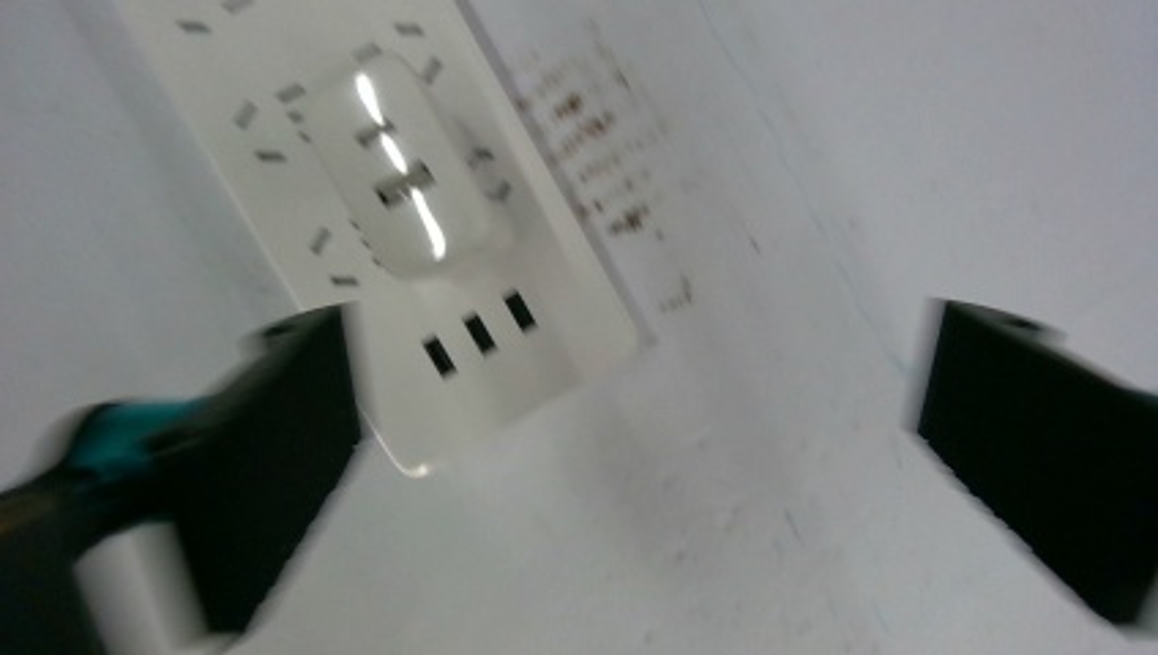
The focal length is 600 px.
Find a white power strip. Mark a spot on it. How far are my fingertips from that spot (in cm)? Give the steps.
Where the fingertips would meet: at (625, 361), depth ≈ 11.2 cm
White power strip: at (492, 320), depth ≈ 18.1 cm
Ahead = object depth - fingertip depth = 18.1 - 11.2 = 6.9 cm
Right of the fingertips ≈ -3.5 cm
Down from the fingertips ≈ -0.8 cm
Distance = √(ahead² + right² + down²) = √(6.9² + (-3.5)² + (-0.8)²) = 7.8 cm
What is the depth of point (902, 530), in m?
0.228
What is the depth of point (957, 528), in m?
0.230
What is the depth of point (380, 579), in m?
0.209
